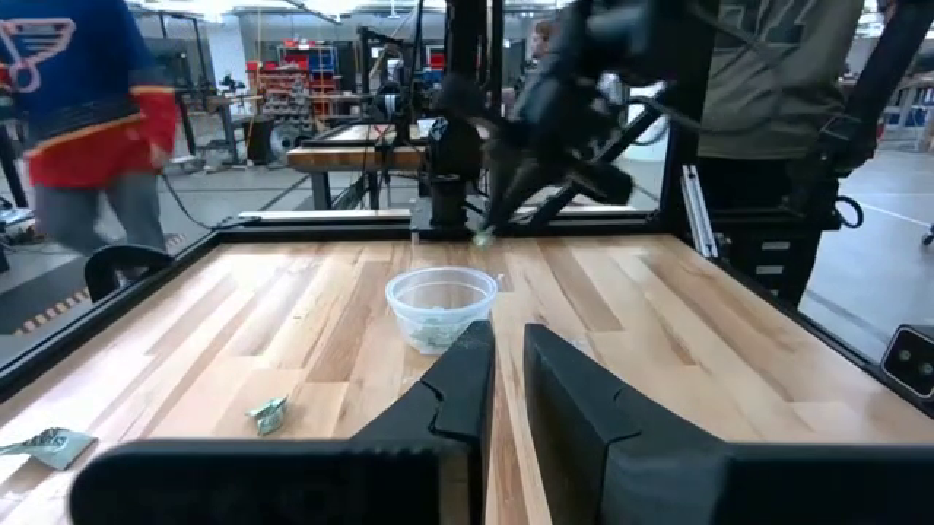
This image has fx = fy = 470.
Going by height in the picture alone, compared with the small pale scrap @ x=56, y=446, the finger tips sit higher.
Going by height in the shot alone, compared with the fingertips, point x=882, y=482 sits lower.
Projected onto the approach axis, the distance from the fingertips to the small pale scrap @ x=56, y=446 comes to 16.4 cm.
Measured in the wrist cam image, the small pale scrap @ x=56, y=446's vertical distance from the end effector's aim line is 17.2 cm down.
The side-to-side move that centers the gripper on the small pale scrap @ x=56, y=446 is 29.8 cm to the left.
